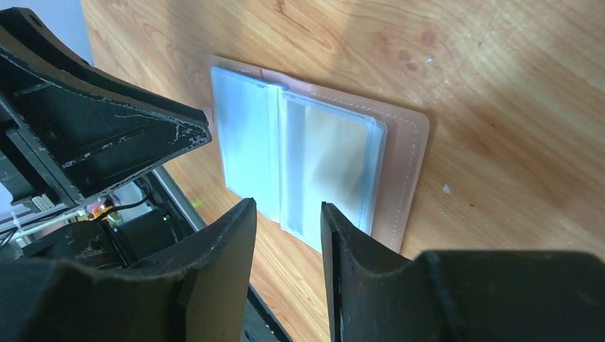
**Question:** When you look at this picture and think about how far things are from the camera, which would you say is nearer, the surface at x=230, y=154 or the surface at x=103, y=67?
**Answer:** surface at x=230, y=154

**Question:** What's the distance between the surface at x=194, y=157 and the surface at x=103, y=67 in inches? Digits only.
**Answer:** 9.5

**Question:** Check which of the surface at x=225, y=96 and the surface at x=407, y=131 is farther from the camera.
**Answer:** surface at x=225, y=96

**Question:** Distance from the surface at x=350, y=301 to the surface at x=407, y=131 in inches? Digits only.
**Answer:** 3.1

